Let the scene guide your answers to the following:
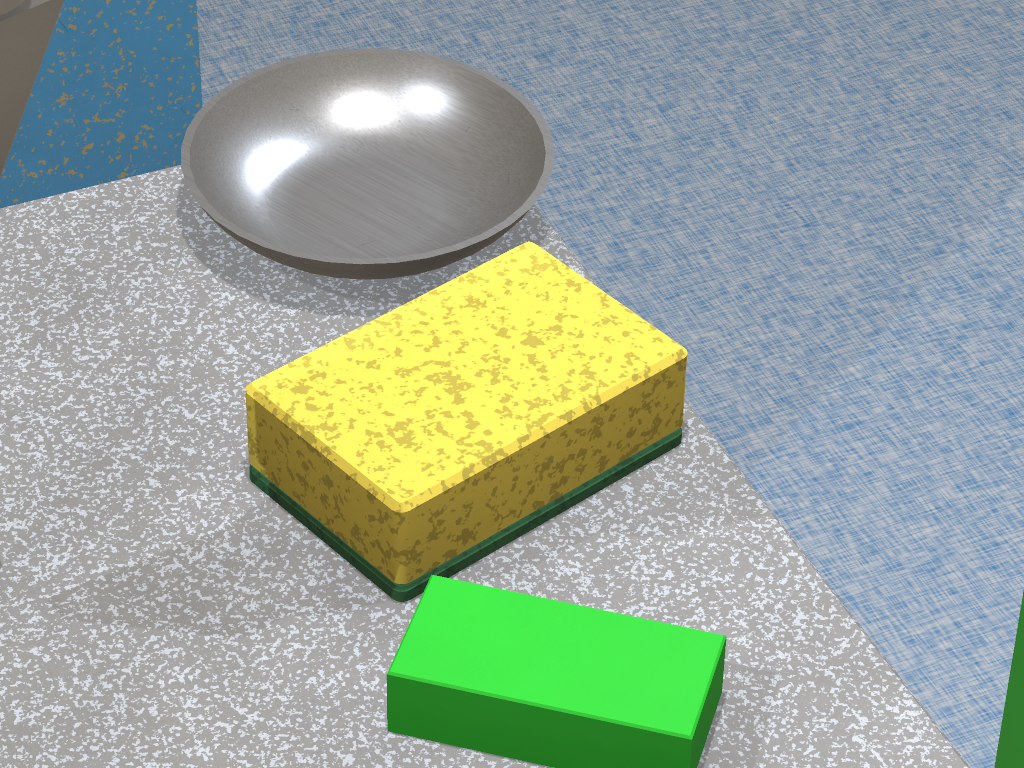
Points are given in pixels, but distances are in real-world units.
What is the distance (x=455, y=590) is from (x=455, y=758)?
4.8cm

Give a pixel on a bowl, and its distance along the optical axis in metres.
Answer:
[367,161], 1.066 metres

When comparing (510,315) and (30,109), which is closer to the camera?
(510,315)

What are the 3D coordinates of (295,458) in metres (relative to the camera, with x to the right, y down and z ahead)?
(-0.064, 0.022, 0.912)

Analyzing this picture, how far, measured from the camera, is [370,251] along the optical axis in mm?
1026

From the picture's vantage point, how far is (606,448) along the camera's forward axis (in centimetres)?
93.1

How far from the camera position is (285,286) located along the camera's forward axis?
1.02 metres

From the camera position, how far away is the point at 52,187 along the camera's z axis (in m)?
1.45

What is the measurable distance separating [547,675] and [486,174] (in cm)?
25.7

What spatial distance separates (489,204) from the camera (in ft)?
3.42

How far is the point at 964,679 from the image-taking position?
2.10m

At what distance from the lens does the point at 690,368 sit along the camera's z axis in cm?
235.4

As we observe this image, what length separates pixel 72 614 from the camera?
896 millimetres

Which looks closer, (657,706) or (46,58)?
(657,706)

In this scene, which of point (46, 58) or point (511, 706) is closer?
point (511, 706)

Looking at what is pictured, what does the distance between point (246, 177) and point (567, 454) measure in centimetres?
19.1

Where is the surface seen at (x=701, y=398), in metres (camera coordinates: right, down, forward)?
(0.142, 0.011, 2.327)

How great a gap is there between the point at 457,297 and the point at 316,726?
156 mm

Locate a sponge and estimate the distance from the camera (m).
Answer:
(465, 418), 0.908 m
